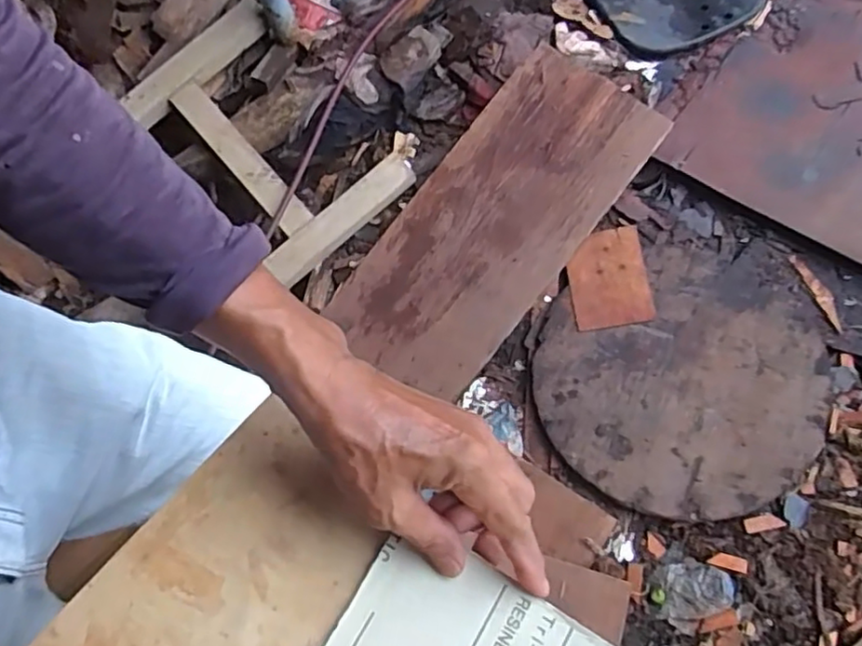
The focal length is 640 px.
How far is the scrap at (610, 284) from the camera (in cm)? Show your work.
Endpoints: (600, 231), (618, 326)
Physical size ~ 17.7 cm
Size in pixels = sqrt((618 - 600)**2 + (326 - 231)**2) = 97 px
Distance from the camera = focal length * physical size / size in pixels = 640 * 17.7 / 97 = 116.8 cm
